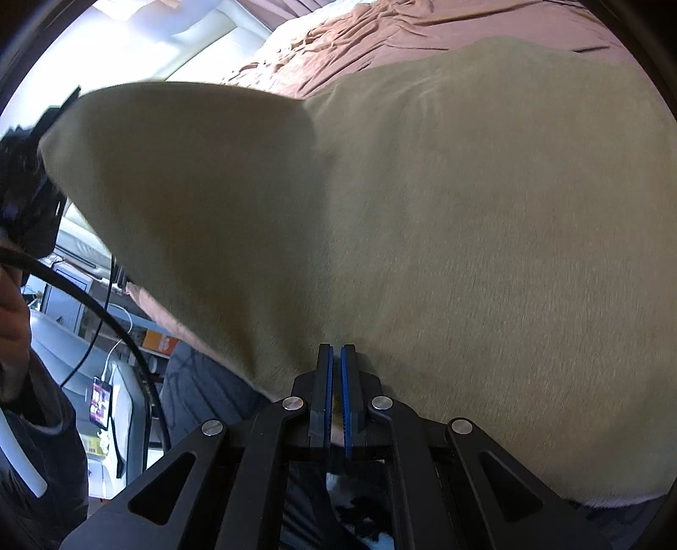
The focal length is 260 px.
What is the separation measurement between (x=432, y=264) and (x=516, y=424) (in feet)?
0.279

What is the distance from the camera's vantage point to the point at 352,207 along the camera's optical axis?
0.562 feet

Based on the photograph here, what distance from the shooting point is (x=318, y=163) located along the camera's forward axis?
0.200m

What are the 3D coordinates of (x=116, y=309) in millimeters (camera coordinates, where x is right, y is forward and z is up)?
(-804, 741, -70)

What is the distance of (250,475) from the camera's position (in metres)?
0.050

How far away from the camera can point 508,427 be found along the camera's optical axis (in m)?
0.085

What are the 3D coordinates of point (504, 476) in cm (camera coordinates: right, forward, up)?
(4.3, 4.9, -4.9)

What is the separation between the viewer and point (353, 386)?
9.0cm

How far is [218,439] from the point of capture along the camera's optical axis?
0.199 feet

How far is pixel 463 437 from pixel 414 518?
0.033 metres

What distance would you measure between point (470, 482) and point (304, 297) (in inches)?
5.07

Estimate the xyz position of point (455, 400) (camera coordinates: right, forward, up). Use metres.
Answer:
(0.049, 0.103, -0.047)

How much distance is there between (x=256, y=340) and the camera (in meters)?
0.153

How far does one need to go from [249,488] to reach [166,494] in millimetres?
25

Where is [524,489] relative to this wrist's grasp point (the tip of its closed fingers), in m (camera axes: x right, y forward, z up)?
(0.045, -0.087, -0.013)

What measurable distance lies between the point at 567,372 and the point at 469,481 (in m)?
0.070

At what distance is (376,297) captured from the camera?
141 mm

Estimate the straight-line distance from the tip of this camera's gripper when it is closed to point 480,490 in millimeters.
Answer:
91

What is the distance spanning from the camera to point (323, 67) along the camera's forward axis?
494mm
